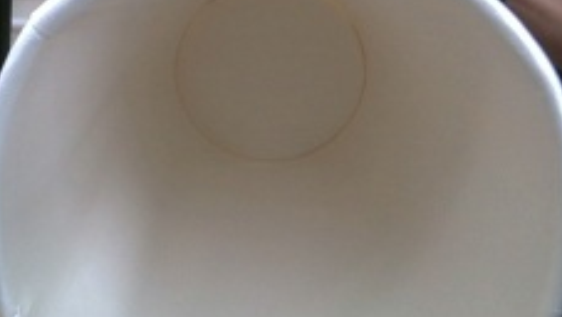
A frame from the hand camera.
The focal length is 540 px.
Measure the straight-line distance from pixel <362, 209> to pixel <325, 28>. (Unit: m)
0.045 meters
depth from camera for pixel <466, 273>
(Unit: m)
0.086 meters
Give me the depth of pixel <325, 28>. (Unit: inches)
5.2 inches
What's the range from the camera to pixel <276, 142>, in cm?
15.1 centimeters
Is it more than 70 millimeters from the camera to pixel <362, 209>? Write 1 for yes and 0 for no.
1
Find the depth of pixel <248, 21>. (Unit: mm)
134 millimeters
